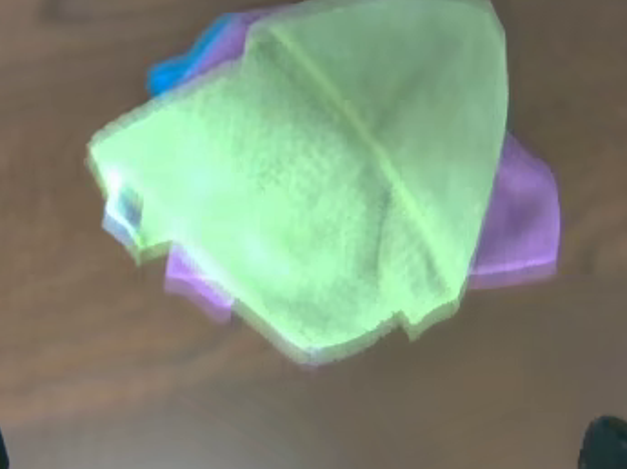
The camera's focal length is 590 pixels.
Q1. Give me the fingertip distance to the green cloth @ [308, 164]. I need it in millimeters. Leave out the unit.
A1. 203

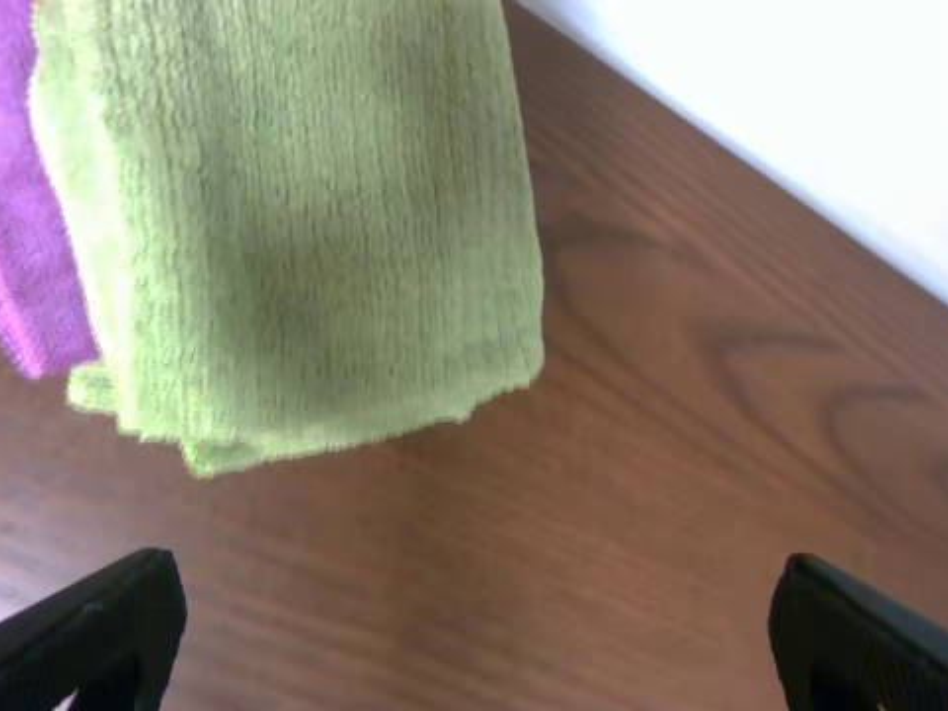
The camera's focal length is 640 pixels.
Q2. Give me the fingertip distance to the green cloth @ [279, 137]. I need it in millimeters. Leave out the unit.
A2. 138

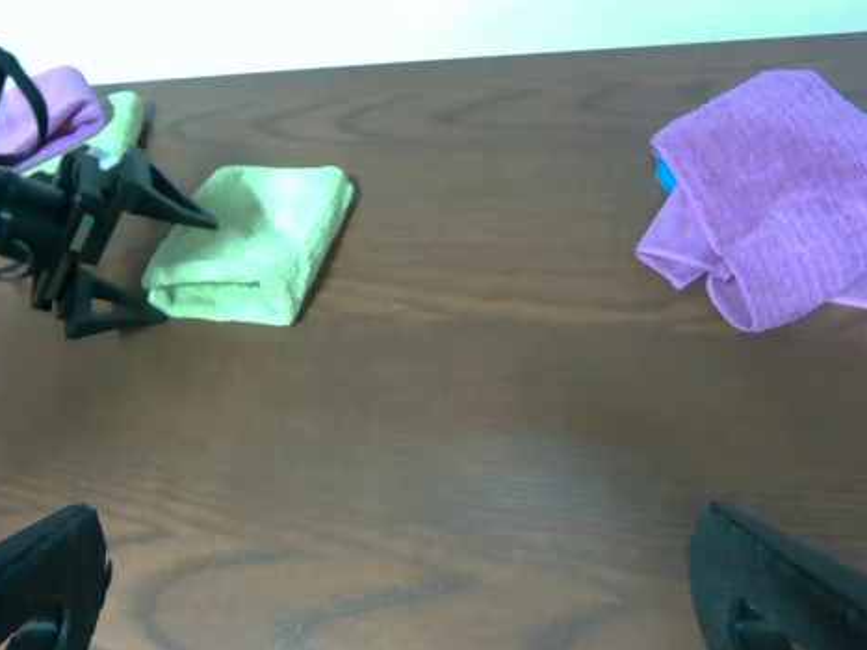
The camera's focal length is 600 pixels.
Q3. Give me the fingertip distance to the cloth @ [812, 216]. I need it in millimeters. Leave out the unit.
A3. 413

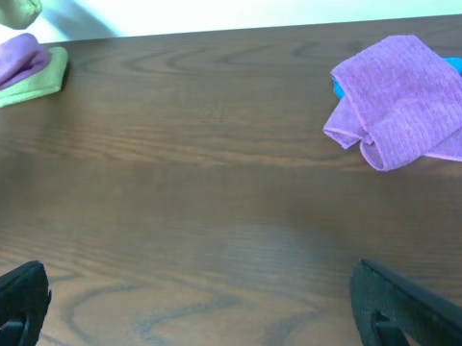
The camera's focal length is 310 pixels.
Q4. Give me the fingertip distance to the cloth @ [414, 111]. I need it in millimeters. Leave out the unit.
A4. 413

